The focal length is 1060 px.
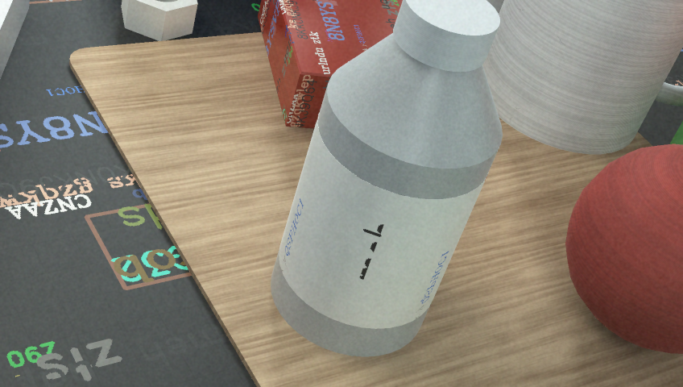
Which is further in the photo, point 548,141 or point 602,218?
point 548,141

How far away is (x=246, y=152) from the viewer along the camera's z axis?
448 mm

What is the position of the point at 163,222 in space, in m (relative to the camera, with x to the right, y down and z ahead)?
(-0.068, 0.011, 0.404)

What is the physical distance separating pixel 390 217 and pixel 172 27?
0.680ft

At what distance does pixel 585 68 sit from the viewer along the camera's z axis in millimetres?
483

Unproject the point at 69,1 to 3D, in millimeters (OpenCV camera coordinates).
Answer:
(-129, -91, 506)

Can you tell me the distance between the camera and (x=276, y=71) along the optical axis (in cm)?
48.9

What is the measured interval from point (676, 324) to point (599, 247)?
0.038m

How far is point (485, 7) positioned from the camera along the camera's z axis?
0.325 m

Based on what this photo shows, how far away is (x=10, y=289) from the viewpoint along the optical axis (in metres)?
0.363

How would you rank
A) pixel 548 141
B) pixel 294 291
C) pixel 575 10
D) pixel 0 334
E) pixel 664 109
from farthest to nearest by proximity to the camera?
pixel 664 109, pixel 548 141, pixel 575 10, pixel 294 291, pixel 0 334

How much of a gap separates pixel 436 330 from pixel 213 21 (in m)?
0.211

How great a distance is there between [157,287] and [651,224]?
0.177 meters

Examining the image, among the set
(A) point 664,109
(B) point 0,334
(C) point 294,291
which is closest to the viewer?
(B) point 0,334

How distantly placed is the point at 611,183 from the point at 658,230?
0.029 meters

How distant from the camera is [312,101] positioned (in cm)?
46.2

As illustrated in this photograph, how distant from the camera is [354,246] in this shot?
0.345 meters

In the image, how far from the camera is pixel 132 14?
49.4 cm

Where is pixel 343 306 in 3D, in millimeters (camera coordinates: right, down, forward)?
(1, 38, 361)

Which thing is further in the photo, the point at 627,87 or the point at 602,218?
the point at 627,87

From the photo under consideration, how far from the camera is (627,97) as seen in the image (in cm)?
49.5

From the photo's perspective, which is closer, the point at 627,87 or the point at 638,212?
the point at 638,212

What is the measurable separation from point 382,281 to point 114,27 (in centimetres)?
21.8
